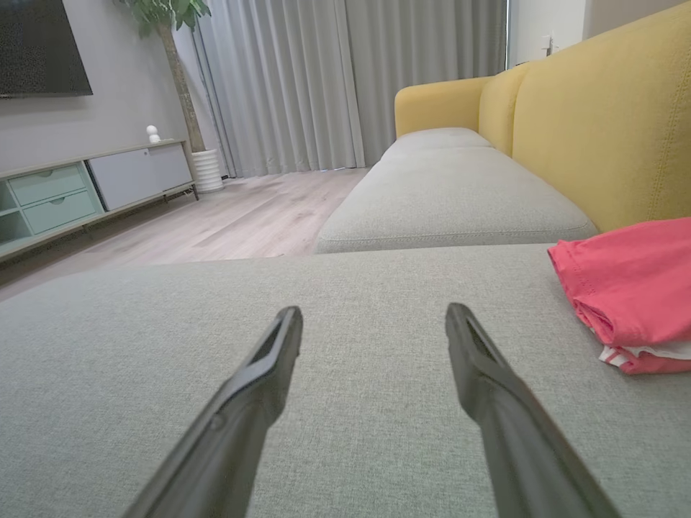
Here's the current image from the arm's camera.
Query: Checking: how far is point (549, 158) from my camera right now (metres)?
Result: 0.97m
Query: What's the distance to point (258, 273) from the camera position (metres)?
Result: 0.46m
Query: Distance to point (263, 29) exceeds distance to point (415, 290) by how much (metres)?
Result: 3.16m
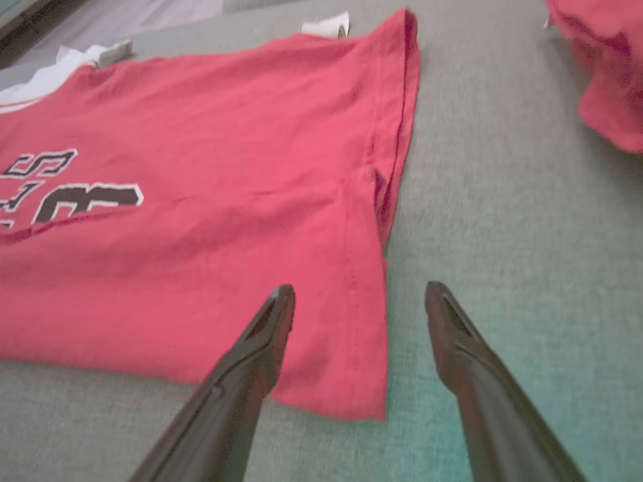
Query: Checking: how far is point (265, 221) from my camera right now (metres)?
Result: 0.15m
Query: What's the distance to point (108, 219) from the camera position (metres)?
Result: 0.18m
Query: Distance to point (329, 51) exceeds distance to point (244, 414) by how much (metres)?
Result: 0.15m
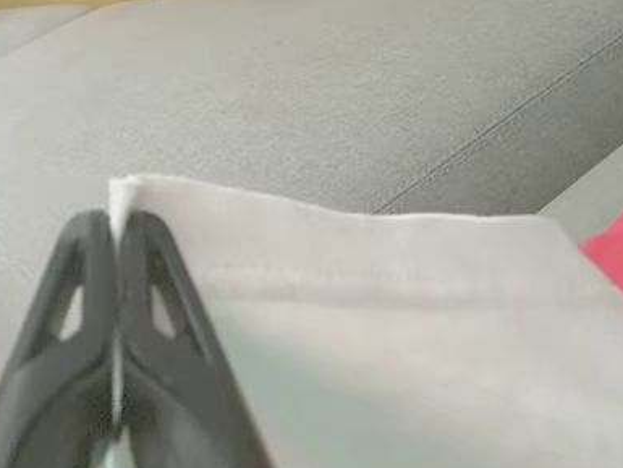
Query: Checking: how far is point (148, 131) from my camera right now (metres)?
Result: 0.65m
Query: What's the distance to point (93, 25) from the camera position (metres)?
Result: 1.18m
